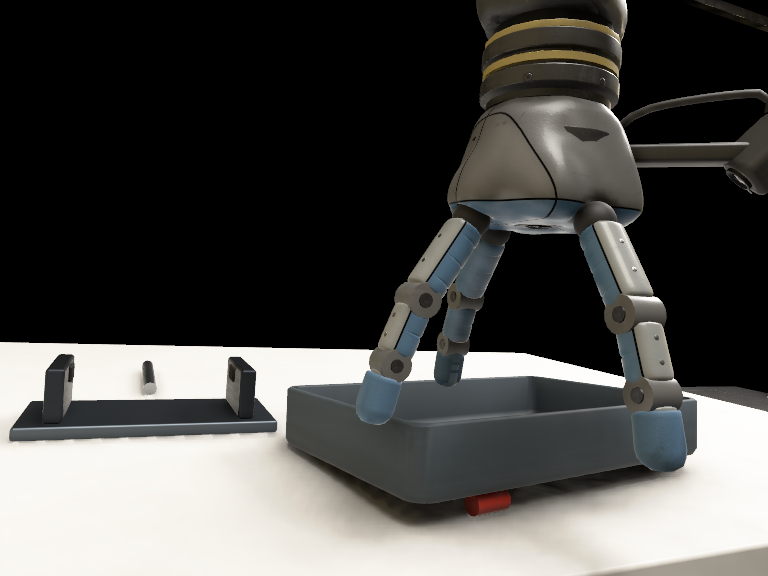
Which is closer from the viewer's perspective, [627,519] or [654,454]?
[654,454]

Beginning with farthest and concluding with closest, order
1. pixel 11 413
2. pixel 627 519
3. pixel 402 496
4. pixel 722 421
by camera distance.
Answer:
pixel 722 421
pixel 11 413
pixel 627 519
pixel 402 496

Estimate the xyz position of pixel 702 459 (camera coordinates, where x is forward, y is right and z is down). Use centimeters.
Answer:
(39.3, 21.3, 11.5)

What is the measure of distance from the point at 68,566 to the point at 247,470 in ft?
0.372

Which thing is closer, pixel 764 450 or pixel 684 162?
pixel 684 162

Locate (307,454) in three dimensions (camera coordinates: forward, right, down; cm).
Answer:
(34.1, -4.4, 9.7)

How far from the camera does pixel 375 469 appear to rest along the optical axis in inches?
10.57

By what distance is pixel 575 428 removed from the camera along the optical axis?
11.71 inches

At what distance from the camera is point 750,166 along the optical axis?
224 millimetres

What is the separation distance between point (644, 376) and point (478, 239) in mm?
84

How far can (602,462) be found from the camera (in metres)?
0.309

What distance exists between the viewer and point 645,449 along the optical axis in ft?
0.635

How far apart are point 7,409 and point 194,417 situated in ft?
0.429

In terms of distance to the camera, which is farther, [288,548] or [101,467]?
[101,467]

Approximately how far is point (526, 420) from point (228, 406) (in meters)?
0.221

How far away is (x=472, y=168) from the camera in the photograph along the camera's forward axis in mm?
240

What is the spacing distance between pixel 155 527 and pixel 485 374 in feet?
1.672

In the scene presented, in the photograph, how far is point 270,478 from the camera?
29.8 centimetres

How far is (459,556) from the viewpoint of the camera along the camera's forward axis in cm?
22.8

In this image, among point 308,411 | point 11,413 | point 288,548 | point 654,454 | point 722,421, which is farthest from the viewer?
point 722,421

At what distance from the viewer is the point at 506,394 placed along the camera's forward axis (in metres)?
0.459

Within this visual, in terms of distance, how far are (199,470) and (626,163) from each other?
24.9 centimetres

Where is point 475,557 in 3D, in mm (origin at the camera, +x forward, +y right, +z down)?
(228, 36, 105)
